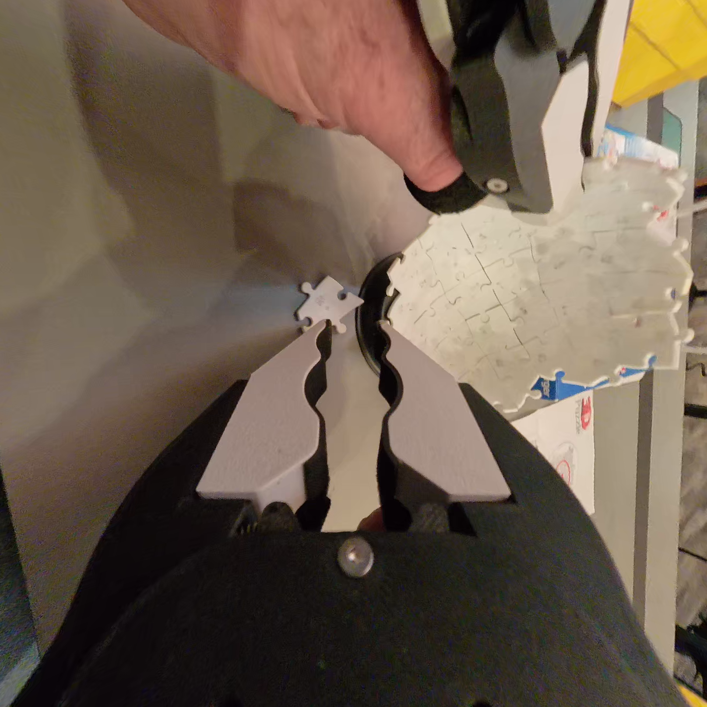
the spot at (19, 597) z distance from camera (m) ... 0.12
larger camera distance the spot at (282, 678) or the spot at (287, 407) ... spot at (287, 407)
estimated depth of the spot at (403, 449) (m) ... 0.07
the spot at (514, 464) vs the spot at (0, 13) nearer ... spot at (514, 464)
distance from camera to the spot at (369, 505) (m) ... 0.19
